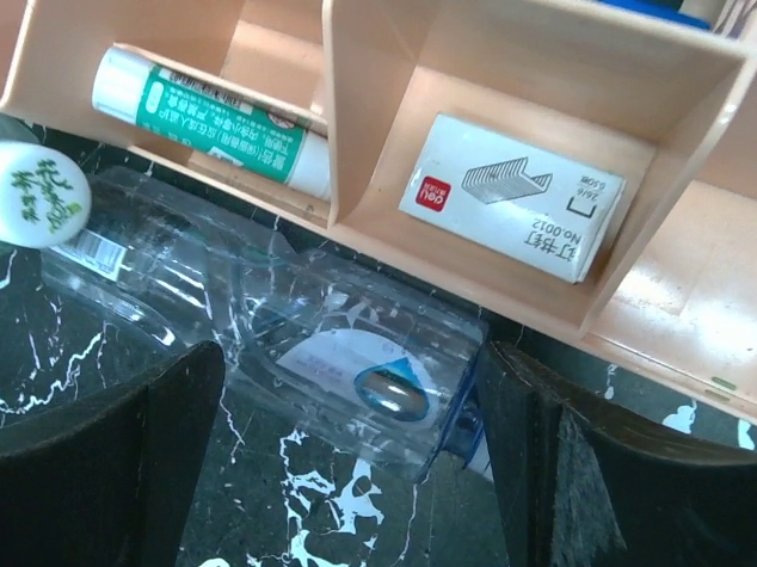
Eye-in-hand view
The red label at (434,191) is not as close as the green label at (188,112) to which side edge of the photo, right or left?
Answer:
left
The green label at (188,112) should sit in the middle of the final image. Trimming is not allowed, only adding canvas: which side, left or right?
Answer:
left
